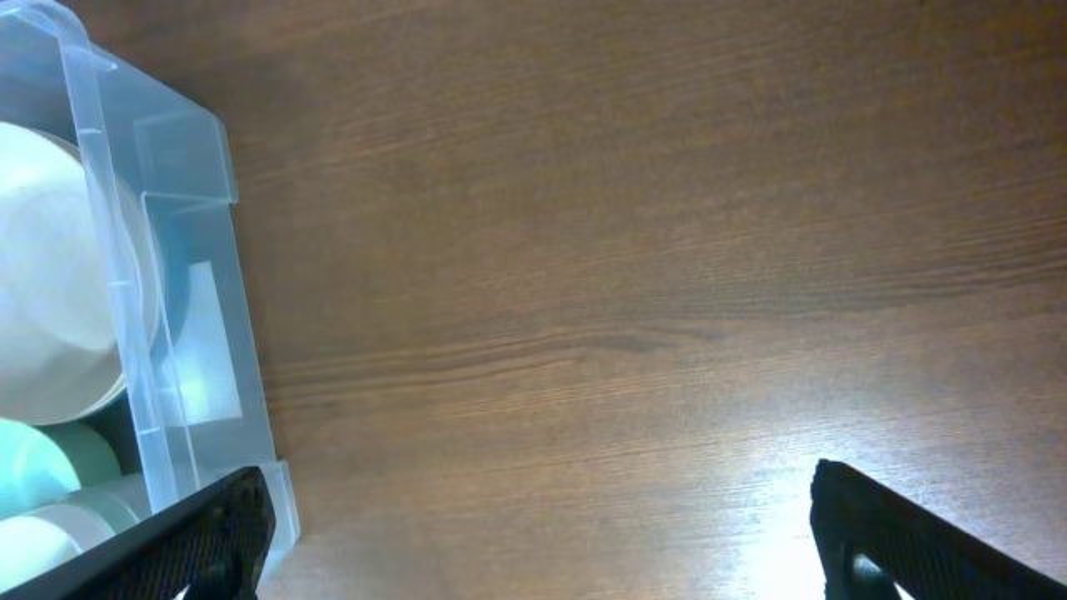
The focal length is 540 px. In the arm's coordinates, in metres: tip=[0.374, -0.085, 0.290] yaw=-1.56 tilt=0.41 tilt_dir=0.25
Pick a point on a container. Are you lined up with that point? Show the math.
Container: at (79, 97)
Where the gripper would land: (573, 333)
Error right in the image ≈ -0.258 m
Error up in the image ≈ 0.133 m
Image right, in the arm's axes = (cos(yaw), sin(yaw)) = (cos(-1.56), sin(-1.56)) = (0.011, -1.000)
Image up, in the arm's axes = (-sin(yaw), cos(yaw)) = (1.000, 0.011)
Move = error right × image right + error up × image up = -0.258 × (0.011, -1.000) + 0.133 × (1.000, 0.011) = (0.130, 0.259) m
Target = tip + move = (0.374, -0.085) + (0.130, 0.259) = (0.504, 0.174) m
Length of the move = √(0.130² + 0.259²) = 0.290 m
Lined up (within 0.02 m)? 0.290 ≥ 0.02, so no
